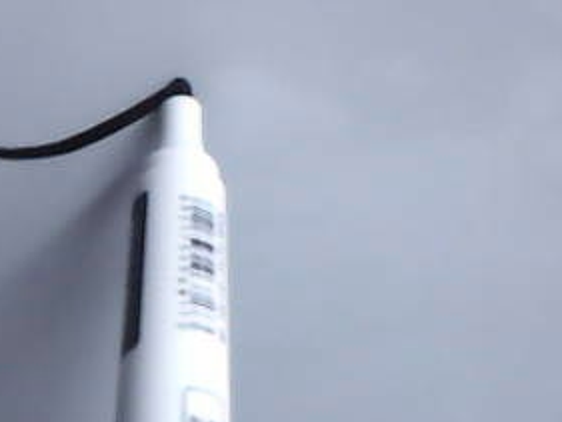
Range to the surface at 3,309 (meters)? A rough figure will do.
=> Depth: 0.18 meters.
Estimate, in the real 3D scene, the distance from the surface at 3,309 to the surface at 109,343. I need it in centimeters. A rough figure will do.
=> Looks like 2 centimeters.
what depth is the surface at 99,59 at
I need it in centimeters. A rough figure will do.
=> 16 centimeters or so.
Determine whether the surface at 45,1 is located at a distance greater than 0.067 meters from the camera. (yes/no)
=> yes
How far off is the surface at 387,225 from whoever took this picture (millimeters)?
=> Looks like 170 millimeters.
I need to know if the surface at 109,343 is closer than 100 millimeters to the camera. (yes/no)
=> no
